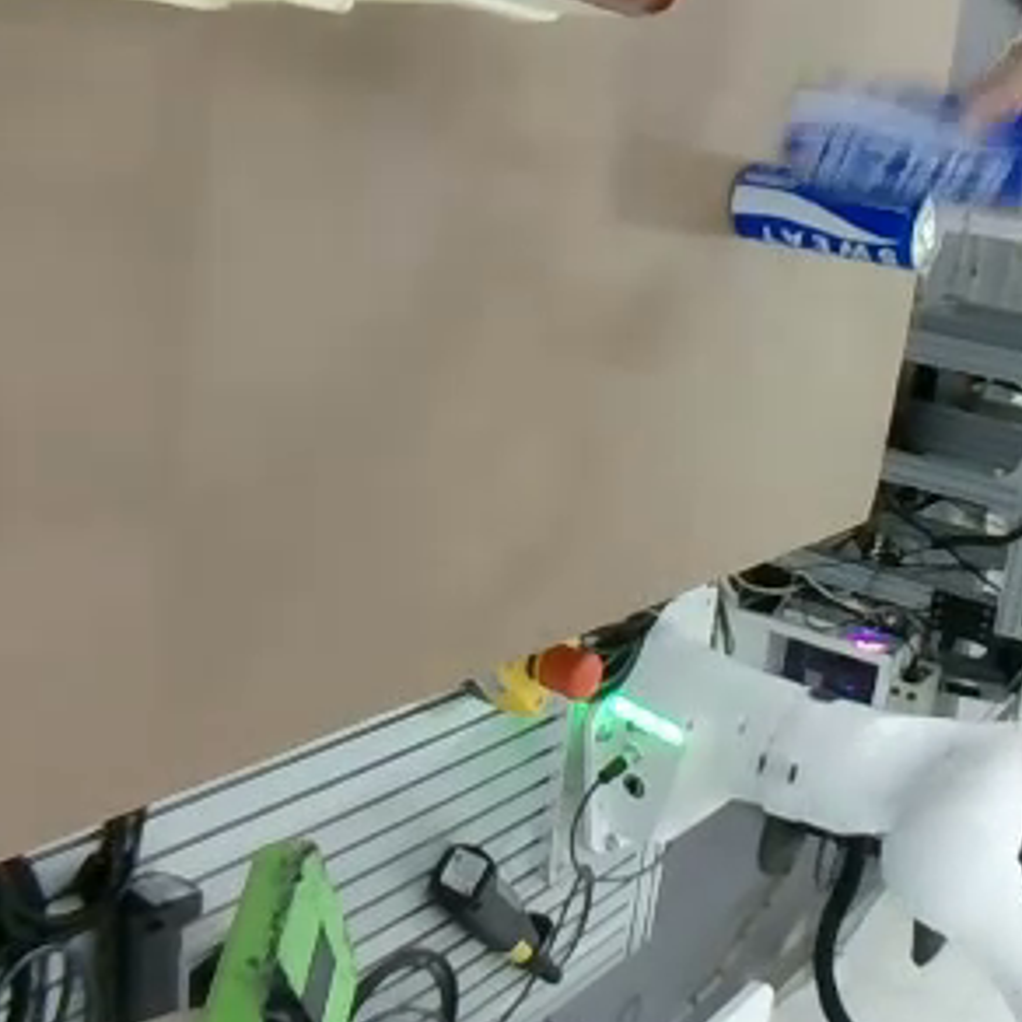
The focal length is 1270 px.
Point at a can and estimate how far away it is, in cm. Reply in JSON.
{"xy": [778, 208], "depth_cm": 79.3}
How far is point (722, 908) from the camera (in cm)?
370.1
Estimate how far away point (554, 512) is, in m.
0.735
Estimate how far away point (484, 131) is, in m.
0.598
